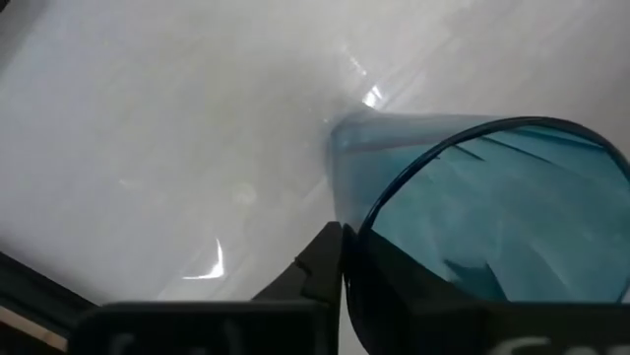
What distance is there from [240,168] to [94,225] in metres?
0.12

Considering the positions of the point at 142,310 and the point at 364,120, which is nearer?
the point at 142,310

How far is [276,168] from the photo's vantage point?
246 millimetres

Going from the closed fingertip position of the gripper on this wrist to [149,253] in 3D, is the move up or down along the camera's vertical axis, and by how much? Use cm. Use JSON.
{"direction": "down", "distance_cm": 3.9}

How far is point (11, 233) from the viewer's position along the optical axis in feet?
0.77

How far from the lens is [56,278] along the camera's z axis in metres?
0.25

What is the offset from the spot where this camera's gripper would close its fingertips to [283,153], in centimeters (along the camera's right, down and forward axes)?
(-3.7, -4.0, 13.4)

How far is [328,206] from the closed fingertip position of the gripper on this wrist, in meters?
0.15

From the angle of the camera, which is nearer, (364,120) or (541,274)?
(541,274)

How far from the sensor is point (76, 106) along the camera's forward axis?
0.712ft

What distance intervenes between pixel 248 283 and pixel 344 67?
0.19 metres

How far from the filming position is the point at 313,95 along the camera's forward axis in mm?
235

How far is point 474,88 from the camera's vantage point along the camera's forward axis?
0.25 m

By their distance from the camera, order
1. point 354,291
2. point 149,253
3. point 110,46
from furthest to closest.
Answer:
point 149,253
point 110,46
point 354,291

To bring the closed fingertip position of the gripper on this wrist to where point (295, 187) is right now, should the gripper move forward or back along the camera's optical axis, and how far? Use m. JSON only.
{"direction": "forward", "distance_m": 0.143}

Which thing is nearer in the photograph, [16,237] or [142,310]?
[142,310]

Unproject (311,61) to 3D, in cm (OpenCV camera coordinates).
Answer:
(-0.5, -8.5, 22.9)

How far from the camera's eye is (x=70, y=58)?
0.21 m

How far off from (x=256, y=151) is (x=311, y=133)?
0.04 meters

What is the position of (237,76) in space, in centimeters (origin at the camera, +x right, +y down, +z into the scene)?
(-5.7, -7.4, 22.5)

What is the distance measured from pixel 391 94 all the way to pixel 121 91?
19.3 centimetres

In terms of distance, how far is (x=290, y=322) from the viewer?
0.114 ft

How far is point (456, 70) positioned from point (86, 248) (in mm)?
316

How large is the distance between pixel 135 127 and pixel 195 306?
0.23 m

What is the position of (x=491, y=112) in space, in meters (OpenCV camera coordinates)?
(0.140, -0.054, 0.255)

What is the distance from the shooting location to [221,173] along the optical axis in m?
0.24

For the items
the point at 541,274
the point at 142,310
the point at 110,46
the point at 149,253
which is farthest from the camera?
the point at 149,253
